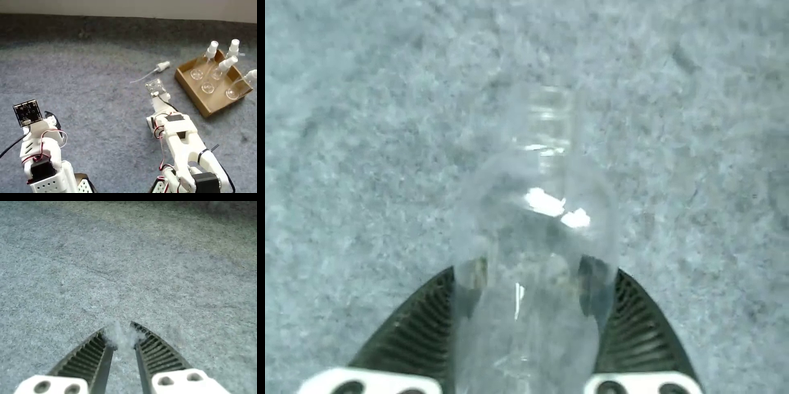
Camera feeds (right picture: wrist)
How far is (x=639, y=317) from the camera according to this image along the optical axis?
0.097 m

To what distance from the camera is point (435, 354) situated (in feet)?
0.280

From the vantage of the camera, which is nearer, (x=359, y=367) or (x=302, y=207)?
(x=359, y=367)

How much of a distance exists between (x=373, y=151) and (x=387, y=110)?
14 mm

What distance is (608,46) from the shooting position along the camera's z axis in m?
0.125

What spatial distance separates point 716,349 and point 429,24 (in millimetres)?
149

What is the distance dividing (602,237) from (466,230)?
4.4 cm

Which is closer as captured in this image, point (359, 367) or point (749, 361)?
point (359, 367)

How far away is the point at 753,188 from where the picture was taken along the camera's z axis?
13.1cm

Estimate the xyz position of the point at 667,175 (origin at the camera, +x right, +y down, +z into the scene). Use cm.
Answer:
(4.5, -0.7, 12.9)

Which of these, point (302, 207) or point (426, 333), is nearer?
point (426, 333)

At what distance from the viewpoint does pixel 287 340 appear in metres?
0.120

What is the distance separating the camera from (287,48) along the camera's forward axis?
117mm

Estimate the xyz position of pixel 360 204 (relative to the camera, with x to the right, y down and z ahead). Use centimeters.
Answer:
(-5.7, 0.2, 12.1)

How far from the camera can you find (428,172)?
0.122 meters

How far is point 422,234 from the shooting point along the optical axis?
0.402 ft

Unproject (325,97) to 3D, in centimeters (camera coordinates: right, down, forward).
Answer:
(-6.7, -3.2, 11.8)

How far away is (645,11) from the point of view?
0.126 metres

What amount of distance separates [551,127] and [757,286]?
0.306ft

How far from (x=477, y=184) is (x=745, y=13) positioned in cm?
11.1

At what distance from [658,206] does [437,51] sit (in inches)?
3.58
